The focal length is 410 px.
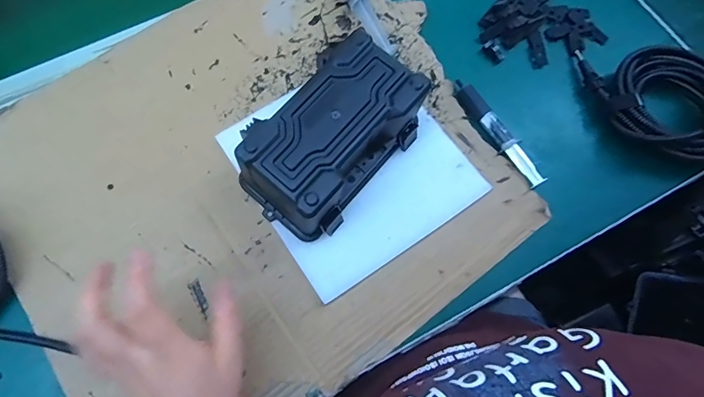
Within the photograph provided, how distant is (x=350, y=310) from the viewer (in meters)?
0.381

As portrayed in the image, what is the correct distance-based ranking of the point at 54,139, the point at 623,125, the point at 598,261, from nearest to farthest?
the point at 54,139 < the point at 623,125 < the point at 598,261

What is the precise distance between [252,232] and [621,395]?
29.5 centimetres

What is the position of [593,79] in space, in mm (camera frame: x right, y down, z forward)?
(254, -128, 458)

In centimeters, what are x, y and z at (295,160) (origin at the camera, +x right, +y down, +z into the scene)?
(-4.7, -3.1, 32.2)

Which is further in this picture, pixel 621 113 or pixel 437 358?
pixel 621 113

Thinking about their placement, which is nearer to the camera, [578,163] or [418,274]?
[418,274]

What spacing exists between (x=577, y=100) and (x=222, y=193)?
0.394 meters

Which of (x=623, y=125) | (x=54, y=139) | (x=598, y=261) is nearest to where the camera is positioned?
(x=54, y=139)

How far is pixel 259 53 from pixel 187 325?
29.4cm

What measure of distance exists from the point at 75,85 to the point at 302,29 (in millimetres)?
259

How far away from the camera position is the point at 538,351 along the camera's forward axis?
0.281 meters

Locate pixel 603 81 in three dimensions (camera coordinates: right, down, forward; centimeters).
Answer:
(25.9, -12.3, 44.9)

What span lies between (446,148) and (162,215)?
0.963 feet

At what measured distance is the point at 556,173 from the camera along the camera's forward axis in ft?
1.448

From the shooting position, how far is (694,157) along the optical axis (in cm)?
42.8

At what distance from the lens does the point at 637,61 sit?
0.459 metres

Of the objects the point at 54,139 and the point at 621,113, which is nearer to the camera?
the point at 54,139

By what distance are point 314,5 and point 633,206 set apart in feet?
1.315

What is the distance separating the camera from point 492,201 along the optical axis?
0.421 meters

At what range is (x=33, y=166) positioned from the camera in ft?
1.247

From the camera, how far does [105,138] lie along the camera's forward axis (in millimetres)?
402

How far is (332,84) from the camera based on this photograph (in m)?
0.342
